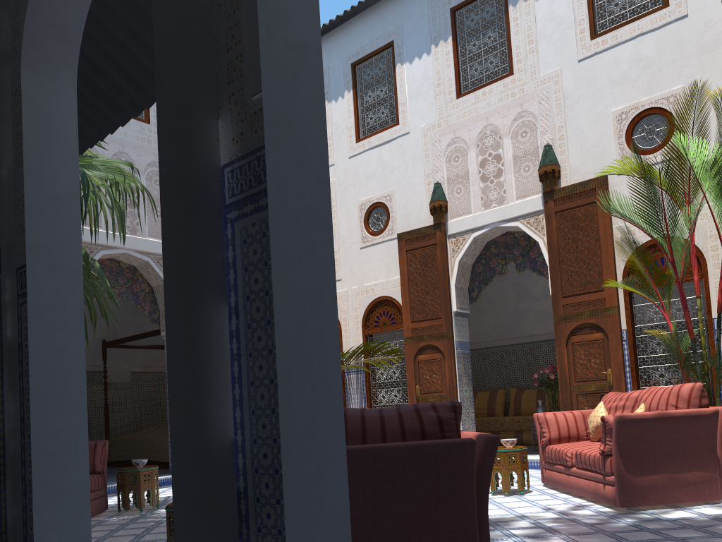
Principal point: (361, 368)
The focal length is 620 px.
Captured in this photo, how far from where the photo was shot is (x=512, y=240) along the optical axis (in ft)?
20.4

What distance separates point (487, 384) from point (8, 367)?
7.22 m

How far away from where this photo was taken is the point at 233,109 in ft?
4.22

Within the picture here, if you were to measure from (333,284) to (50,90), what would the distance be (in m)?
1.19

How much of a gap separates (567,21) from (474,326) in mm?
4117

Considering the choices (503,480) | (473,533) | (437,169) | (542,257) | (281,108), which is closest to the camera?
(281,108)

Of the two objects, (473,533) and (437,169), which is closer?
(473,533)

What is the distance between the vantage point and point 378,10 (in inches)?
277

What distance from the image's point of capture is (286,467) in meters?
0.96

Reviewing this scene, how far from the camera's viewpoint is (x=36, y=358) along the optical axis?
161 cm

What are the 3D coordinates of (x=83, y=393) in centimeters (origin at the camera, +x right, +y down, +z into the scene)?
(-76, 7, 170)

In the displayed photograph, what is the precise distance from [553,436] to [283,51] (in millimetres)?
3911

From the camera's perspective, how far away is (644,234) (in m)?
5.14

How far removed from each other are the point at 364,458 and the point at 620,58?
4.95m

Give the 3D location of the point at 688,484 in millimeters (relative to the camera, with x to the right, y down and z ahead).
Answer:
(1845, 652, 3479)

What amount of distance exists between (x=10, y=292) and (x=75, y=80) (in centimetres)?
77

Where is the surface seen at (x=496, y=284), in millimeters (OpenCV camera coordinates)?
(1890, -1177, 8599)

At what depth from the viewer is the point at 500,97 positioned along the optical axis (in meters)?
6.02

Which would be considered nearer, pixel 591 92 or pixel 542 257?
pixel 591 92

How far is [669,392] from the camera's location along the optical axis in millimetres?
3695

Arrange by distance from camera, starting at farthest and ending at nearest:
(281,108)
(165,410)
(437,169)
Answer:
(165,410)
(437,169)
(281,108)

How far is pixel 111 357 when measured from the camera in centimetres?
863
